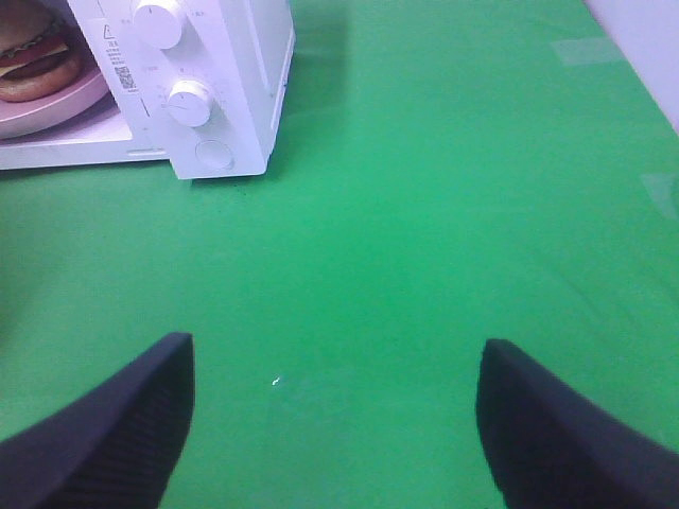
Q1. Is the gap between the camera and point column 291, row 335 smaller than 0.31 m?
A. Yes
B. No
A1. B

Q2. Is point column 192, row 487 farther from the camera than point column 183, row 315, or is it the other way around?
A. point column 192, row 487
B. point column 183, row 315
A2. B

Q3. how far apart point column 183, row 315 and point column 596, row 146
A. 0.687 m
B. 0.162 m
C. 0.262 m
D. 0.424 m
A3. D

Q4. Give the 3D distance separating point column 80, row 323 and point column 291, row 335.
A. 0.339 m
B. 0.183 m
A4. B

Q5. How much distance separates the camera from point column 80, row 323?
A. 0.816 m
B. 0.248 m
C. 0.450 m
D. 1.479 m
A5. C

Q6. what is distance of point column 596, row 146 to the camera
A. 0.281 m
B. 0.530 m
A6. B

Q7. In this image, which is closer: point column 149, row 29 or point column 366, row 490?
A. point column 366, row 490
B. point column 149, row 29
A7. A

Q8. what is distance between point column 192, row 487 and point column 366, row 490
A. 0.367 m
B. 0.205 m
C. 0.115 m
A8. C

